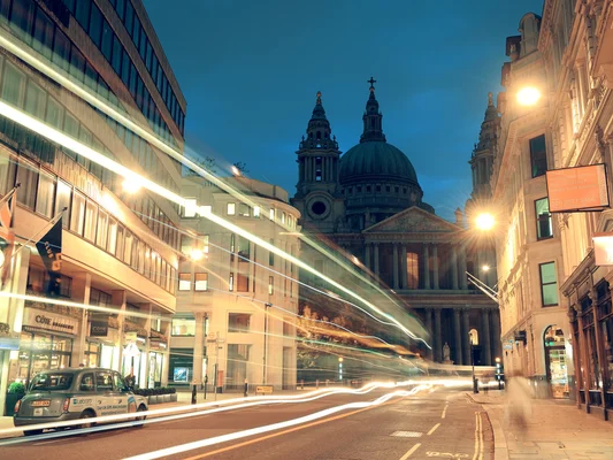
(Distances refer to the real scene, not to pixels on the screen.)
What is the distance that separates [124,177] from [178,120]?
1597cm

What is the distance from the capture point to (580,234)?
1027 inches

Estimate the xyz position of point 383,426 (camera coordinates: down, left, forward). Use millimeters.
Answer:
(6066, -2383, 20095)

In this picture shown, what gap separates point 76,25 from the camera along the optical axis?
28.0 meters

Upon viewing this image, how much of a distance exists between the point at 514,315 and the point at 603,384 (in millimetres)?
25272

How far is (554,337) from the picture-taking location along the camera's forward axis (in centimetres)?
3613

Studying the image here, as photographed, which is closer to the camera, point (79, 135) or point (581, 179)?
point (581, 179)

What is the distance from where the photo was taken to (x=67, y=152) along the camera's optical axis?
27.5 meters

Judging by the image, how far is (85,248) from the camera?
28.8 metres

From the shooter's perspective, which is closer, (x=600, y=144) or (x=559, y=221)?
(x=600, y=144)

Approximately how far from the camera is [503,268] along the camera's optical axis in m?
55.7

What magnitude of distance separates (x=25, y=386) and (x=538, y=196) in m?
27.9

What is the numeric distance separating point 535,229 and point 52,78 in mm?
26579

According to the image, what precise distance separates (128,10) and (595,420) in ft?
97.7

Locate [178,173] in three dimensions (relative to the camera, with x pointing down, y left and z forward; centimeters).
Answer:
(-426, 955, 4868)

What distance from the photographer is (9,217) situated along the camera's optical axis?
2176 cm

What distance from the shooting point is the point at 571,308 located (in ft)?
96.1

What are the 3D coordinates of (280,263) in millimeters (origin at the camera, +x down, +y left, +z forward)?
(3280, 2557, 62829)

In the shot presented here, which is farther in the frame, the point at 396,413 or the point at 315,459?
the point at 396,413

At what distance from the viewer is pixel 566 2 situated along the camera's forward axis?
28.2m

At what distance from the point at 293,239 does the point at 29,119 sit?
42874 mm

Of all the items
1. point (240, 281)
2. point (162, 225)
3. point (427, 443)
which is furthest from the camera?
point (240, 281)

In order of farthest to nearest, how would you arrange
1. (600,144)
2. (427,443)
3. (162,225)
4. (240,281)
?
(240,281) → (162,225) → (600,144) → (427,443)
